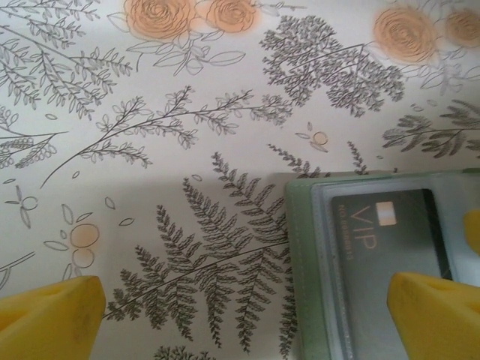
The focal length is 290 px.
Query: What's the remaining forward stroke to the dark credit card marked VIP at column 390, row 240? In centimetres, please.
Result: 4.0 centimetres.
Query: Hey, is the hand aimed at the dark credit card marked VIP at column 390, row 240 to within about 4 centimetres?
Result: No.
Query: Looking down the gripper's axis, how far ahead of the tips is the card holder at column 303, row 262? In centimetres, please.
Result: 3.4 centimetres.
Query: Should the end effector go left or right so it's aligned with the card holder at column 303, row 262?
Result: Right.
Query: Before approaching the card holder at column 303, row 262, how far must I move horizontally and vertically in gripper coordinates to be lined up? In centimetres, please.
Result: 2.6 centimetres to the right, then 2.0 centimetres down.
